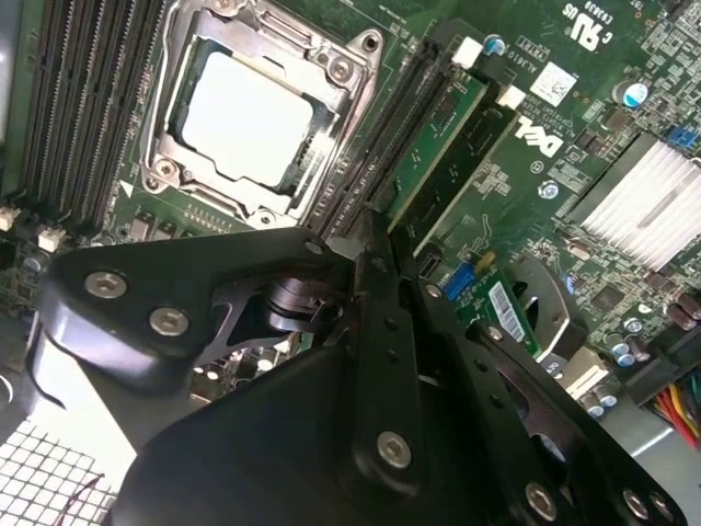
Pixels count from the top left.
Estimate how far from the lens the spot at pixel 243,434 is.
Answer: It's about 6.5 cm away.
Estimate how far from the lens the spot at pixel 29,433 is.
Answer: It's about 19.7 cm away.
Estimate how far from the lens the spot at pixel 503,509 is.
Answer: It's about 6.4 cm away.
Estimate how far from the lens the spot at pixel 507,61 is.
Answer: It's about 15.8 cm away.
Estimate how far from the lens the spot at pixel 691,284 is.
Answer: It's about 19.9 cm away.
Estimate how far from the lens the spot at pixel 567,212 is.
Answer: It's about 18.5 cm away.
